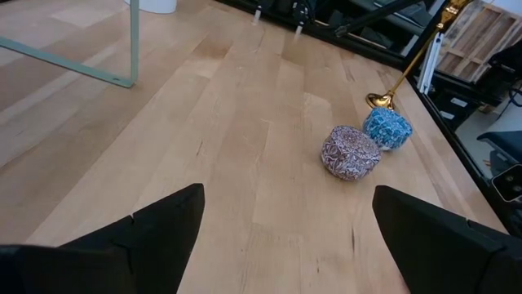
Prompt: In a list sorted by decreasing x-coordinate, would an object exactly at the image centre come before or after the round blue patterned candle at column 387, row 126?
A. before
B. after
Response: B

Prompt: After a pan to centre the round blue patterned candle that stops halfway, on which side of centre does the round blue patterned candle remain, left or right?
A. left
B. right
Response: B

